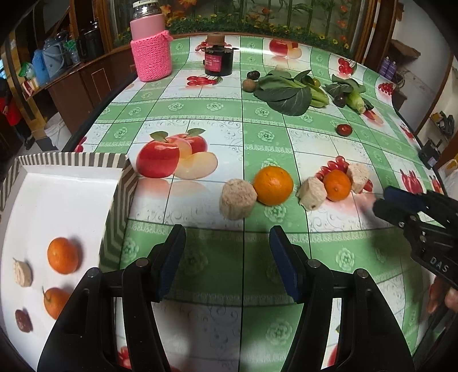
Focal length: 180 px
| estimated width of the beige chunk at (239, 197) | 2.6 cm |
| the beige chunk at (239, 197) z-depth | 13.6 cm |
